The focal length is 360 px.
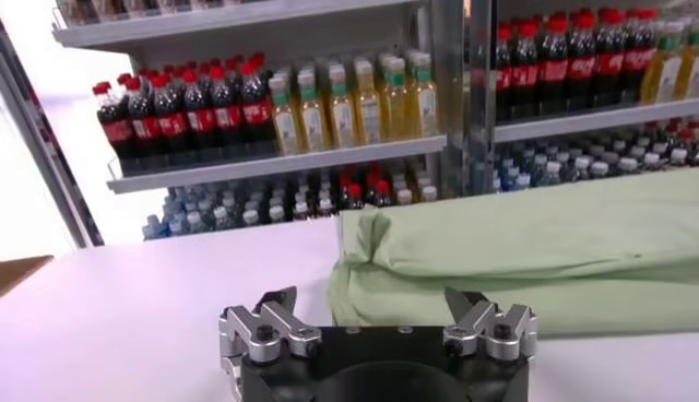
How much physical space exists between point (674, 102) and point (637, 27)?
218 mm

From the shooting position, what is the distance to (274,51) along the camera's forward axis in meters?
1.146

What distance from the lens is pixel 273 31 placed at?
3.658 ft

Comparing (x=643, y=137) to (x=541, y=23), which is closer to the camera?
(x=541, y=23)

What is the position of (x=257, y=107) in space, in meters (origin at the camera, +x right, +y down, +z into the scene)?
(-0.229, -0.246, 0.894)

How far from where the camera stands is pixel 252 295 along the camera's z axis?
31.4 cm

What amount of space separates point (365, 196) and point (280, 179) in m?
0.329

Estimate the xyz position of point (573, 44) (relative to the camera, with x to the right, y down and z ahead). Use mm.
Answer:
(556, -402, 884)

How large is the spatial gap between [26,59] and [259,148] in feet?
3.903

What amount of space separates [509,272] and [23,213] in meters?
2.188

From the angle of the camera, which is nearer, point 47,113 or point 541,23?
point 541,23

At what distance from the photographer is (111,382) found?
24.7 cm

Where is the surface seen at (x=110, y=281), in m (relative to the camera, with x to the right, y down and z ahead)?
(-0.241, 0.075, 0.360)

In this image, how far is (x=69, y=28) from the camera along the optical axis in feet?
2.657

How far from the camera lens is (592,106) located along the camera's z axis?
945 mm

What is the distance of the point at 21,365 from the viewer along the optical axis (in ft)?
0.895

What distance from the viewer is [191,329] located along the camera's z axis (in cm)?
28.6

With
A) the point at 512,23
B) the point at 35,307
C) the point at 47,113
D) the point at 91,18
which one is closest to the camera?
the point at 35,307

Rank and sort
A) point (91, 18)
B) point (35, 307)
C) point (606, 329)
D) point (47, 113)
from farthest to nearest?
1. point (47, 113)
2. point (91, 18)
3. point (35, 307)
4. point (606, 329)

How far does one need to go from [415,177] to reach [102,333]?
0.941 m

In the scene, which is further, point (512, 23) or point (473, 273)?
point (512, 23)

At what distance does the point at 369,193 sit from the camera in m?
1.026

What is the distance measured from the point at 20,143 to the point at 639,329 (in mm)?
2123
